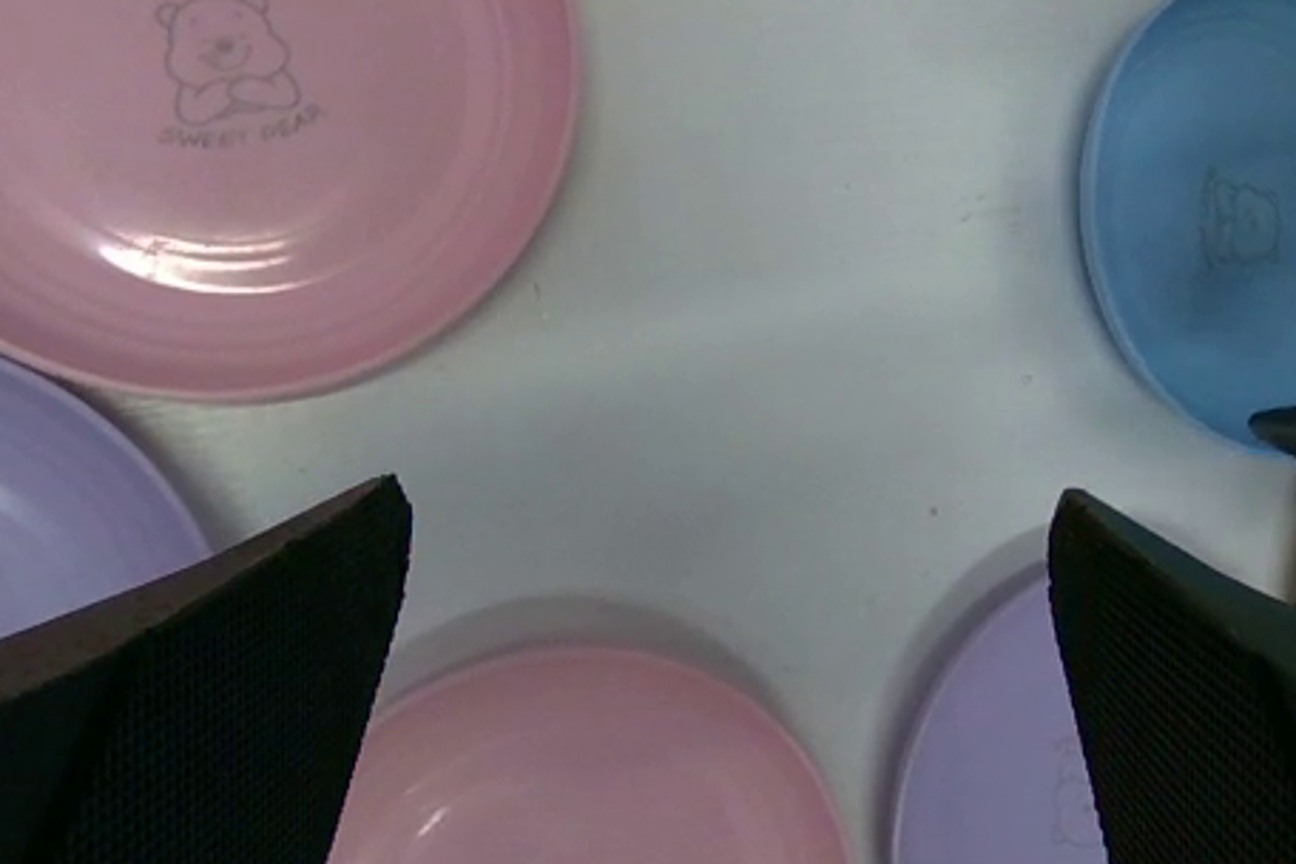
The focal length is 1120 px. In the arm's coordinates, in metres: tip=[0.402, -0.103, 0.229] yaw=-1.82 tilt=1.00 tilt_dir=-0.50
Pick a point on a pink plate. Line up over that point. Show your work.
Pink plate: pixel (217, 38)
Going straight down, the gripper lands at: (501, 472)
Offset right in the picture ≈ -0.086 m
Offset up in the picture ≈ 0.125 m
Picture right, in the arm's axes = (cos(yaw), sin(yaw)) = (cos(-1.82), sin(-1.82)) = (-0.247, -0.969)
Picture up, in the arm's axes = (-sin(yaw), cos(yaw)) = (0.969, -0.247)
Move = offset right * picture right + offset up * picture up = -0.086 * (-0.247, -0.969) + 0.125 * (0.969, -0.247) = (0.142, 0.052) m
New position = tip + move = (0.402, -0.103) + (0.142, 0.052) = (0.544, -0.051) m
Distance to move = sqrt(0.142^2 + 0.052^2) = 0.151 m
Lined up to begin with (within 0.02 m)? 0.151 >= 0.02, so no
